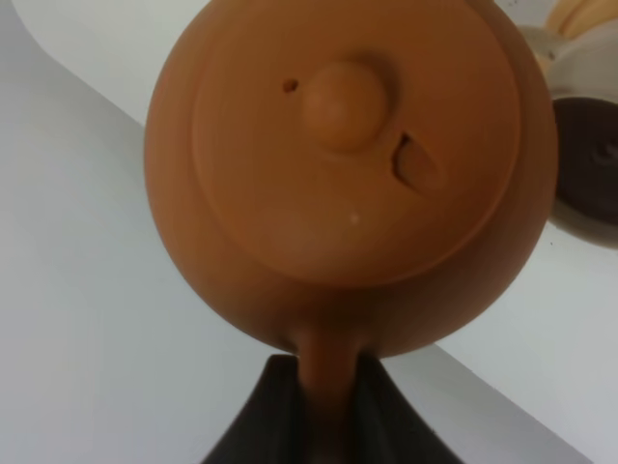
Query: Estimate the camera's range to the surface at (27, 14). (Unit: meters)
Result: roughly 0.652 meters
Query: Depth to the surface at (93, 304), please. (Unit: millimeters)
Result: roughly 582 millimeters
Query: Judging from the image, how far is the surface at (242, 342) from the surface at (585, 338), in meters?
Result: roughly 0.330 meters
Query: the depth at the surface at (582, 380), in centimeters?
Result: roughly 37.4 centimeters
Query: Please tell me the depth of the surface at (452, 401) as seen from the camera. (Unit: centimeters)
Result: roughly 52.3 centimeters
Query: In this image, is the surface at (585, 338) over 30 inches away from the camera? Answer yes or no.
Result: no
